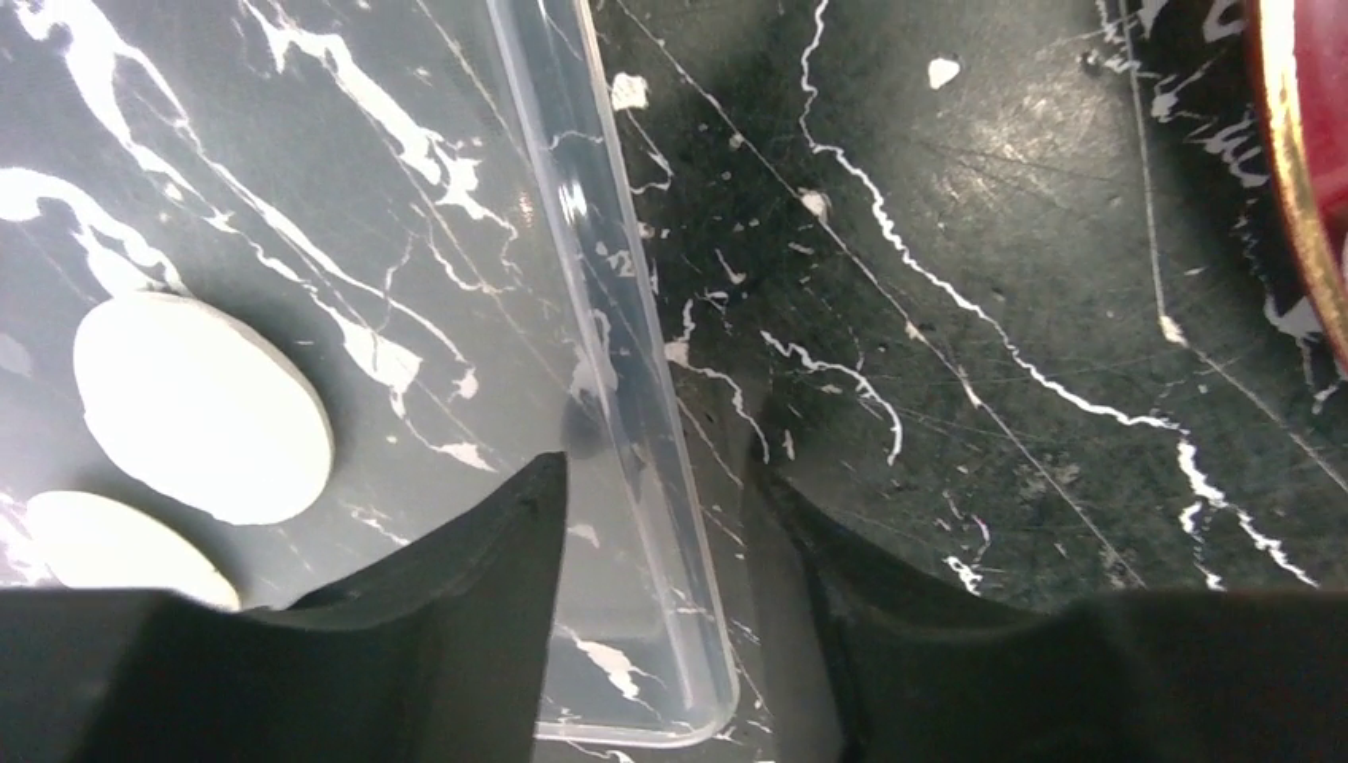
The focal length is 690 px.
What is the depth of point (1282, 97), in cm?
7.5
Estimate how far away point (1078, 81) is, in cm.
10.0
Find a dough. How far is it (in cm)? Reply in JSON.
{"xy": [204, 409], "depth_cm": 16.1}
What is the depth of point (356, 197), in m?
0.131
